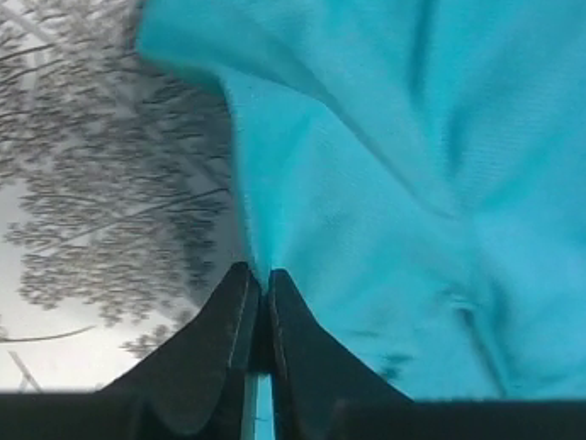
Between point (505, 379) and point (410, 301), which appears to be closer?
point (410, 301)

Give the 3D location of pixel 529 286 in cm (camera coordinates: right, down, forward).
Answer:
(9.1, 2.5, 26.0)

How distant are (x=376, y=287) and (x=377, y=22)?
87 mm

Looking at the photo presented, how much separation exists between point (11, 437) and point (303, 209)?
0.513 ft

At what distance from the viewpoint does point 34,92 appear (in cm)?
14.5

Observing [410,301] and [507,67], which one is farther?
[410,301]

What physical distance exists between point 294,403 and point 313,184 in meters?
0.11

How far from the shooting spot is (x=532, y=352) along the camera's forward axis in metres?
0.29

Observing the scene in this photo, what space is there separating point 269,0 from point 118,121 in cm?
4.6

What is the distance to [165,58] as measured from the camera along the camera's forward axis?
15.4 centimetres

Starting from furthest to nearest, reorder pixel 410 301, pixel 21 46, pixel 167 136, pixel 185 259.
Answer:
1. pixel 410 301
2. pixel 185 259
3. pixel 167 136
4. pixel 21 46

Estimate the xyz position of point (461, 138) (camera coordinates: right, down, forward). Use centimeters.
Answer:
(5.2, -2.5, 20.7)

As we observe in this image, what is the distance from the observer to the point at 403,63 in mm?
186

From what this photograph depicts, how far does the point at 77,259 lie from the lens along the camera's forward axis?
0.568ft

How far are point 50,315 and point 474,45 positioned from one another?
14.2 cm

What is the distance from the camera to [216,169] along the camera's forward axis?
17.9cm

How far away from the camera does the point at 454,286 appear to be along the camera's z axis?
0.24 m

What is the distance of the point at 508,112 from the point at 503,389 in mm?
141

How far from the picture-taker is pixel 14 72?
0.462 ft

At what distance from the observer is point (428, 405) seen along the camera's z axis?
3.4 cm

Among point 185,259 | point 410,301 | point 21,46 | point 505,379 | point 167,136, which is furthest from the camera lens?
point 505,379

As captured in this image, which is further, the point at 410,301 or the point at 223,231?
the point at 410,301

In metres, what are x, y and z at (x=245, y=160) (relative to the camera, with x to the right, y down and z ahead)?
(-0.012, -0.015, 0.168)
